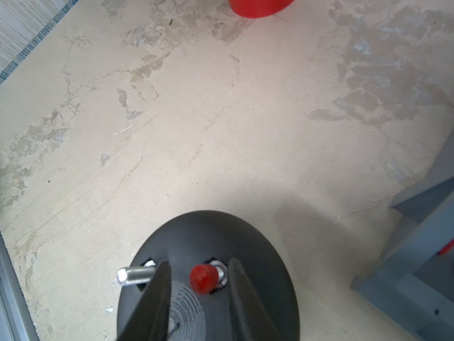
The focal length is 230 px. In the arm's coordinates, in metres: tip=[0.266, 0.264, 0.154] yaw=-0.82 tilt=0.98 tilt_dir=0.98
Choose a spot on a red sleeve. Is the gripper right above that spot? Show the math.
Red sleeve: at (204, 277)
Where the gripper would land: (212, 277)
Offset right in the picture ≈ -0.004 m
Offset up in the picture ≈ 0.000 m
Picture right, in the arm's axes = (cos(yaw), sin(yaw)) = (cos(-0.82), sin(-0.82)) = (0.682, -0.731)
Picture up, in the arm's axes = (-sin(yaw), cos(yaw)) = (0.731, 0.682)
Move = offset right * picture right + offset up * picture up = -0.004 * (0.682, -0.731) + 0.000 * (0.731, 0.682) = (-0.003, 0.003) m
New position = tip + move = (0.266, 0.264) + (-0.003, 0.003) = (0.263, 0.267) m
Distance to move = sqrt((-0.003)^2 + 0.003^2) = 0.004 m
Lined up (within 0.02 m)? 0.004 < 0.02, so yes
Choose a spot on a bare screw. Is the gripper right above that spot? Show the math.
Bare screw: at (131, 276)
Where the gripper would land: (212, 277)
Offset right in the picture ≈ -0.041 m
Offset up in the picture ≈ 0.000 m
Picture right, in the arm's axes = (cos(yaw), sin(yaw)) = (cos(-0.82), sin(-0.82)) = (0.682, -0.731)
Picture up, in the arm's axes = (-sin(yaw), cos(yaw)) = (0.731, 0.682)
Move = offset right * picture right + offset up * picture up = -0.041 * (0.682, -0.731) + 0.000 * (0.731, 0.682) = (-0.028, 0.030) m
New position = tip + move = (0.266, 0.264) + (-0.028, 0.030) = (0.238, 0.294) m
Distance to move = sqrt((-0.028)^2 + 0.030^2) = 0.041 m
Lined up (within 0.02 m)? 0.041 >= 0.02, so no
